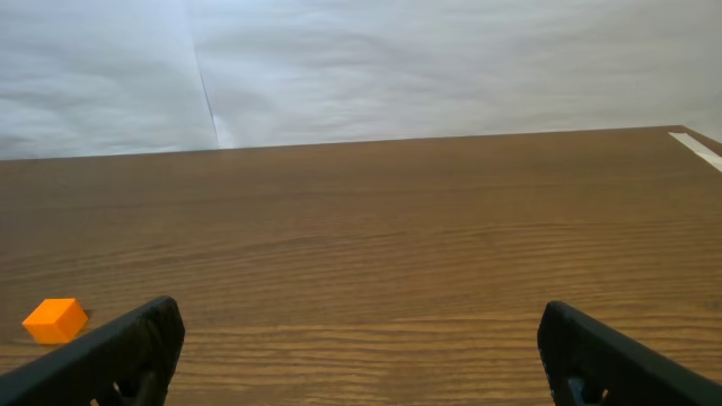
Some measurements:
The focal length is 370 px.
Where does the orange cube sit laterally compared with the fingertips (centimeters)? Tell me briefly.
It comes to 25 cm to the left.
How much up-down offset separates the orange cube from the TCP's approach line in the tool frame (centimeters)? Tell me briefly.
15 cm down.
